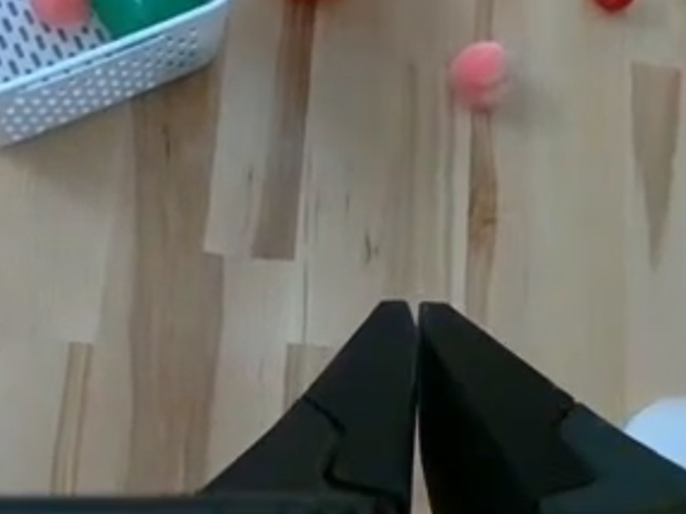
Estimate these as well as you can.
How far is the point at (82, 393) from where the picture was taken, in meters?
Close to 0.360 meters.

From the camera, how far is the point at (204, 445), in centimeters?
Roughly 36.6 centimeters from the viewpoint.

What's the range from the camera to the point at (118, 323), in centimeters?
It's about 36.7 centimeters away.

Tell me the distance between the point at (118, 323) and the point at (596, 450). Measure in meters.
0.328 meters

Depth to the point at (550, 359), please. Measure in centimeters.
Somewhere near 40.0 centimeters.

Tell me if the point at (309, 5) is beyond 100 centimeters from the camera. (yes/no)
No

